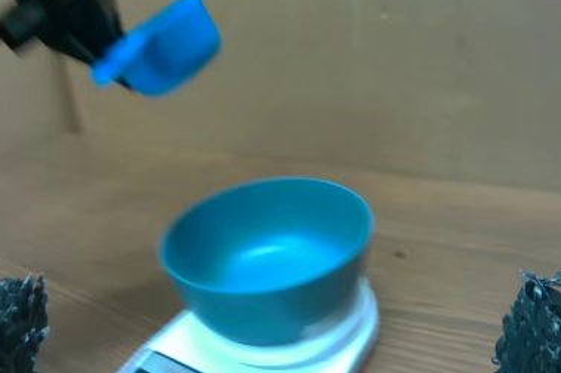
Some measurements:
- distance gripper fingertips→the blue bowl at (264, 246) (inches)?
- ~14.5 inches
- In order to align with the blue scoop at (162, 54), should the arm translate left or right?
- left
- State the up/down offset of the white scale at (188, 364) from the gripper's pointing line in the tool frame. (in inches)
- down: 9.5 inches
- What lateral offset separates the white scale from the gripper's fingertips (inches)?
- left: 2.8 inches
- Where along the depth axis is the blue scoop at (162, 54), counting from the camera (inches)?
- ~13.5 inches
- What's the approach-axis offset to the white scale from the fingertips (inches)?
- ~7.1 inches
